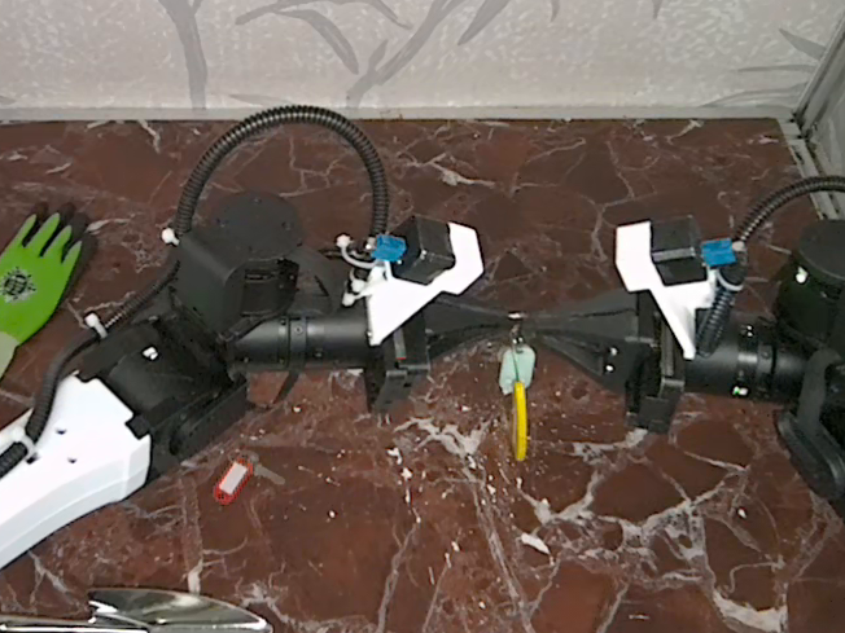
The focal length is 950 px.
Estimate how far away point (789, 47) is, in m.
1.211
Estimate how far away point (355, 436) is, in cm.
95.8
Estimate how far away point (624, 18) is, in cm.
118.1
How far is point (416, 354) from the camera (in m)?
0.587
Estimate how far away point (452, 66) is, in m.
1.230
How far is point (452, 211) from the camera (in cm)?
114.5
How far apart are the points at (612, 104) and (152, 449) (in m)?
0.936
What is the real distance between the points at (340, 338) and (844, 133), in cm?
93.0
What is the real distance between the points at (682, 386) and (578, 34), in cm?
69.7
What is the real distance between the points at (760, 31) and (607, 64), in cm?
18.7
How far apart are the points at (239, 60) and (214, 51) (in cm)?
3.4
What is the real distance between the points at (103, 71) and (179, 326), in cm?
71.5
